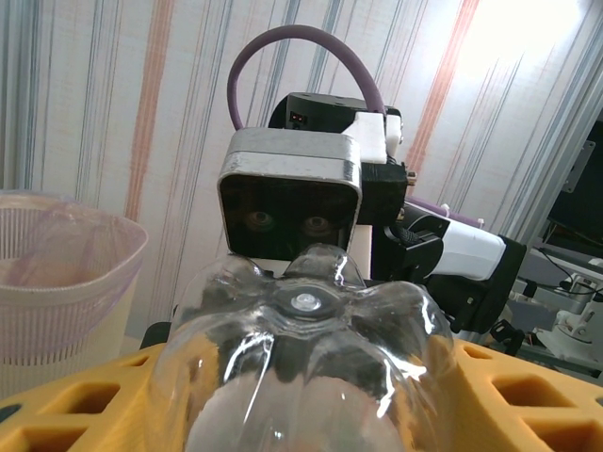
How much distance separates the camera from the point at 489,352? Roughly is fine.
3 in
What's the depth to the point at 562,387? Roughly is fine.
3 in
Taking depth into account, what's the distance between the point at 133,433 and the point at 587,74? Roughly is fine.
34 in
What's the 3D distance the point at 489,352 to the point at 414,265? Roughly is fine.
7 in
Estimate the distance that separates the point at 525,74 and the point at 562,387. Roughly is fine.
30 in
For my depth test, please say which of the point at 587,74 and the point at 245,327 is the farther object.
the point at 587,74
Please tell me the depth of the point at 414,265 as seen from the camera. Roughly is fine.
10 in
